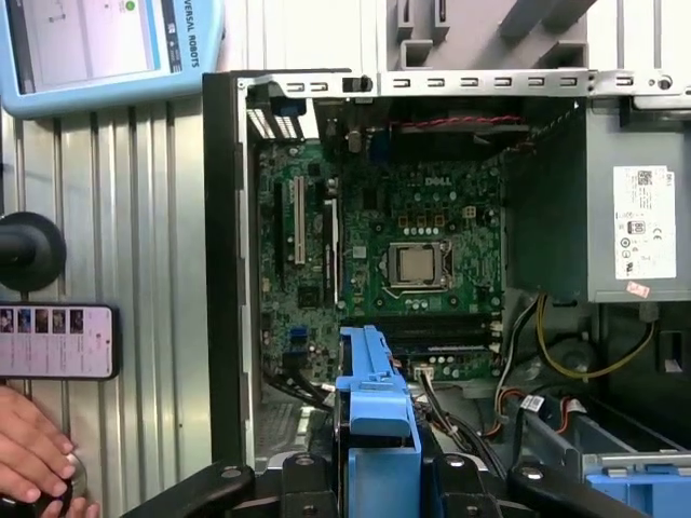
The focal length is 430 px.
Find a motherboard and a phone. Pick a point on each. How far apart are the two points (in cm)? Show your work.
Motherboard: at (390, 247), depth: about 42.8 cm
Phone: at (49, 340), depth: about 43.5 cm
Difference in the image plane: about 36.3 cm
Depth difference = 43.5 - 42.8 = 0.7 cm
Straight-line distance = sqrt(difference in the image plane^2 + depth difference^2) = sqrt(36.3^2 + 0.7^2) = 36.3 cm
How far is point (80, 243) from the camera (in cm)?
44.6
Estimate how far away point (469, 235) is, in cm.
43.4
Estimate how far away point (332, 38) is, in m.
0.442
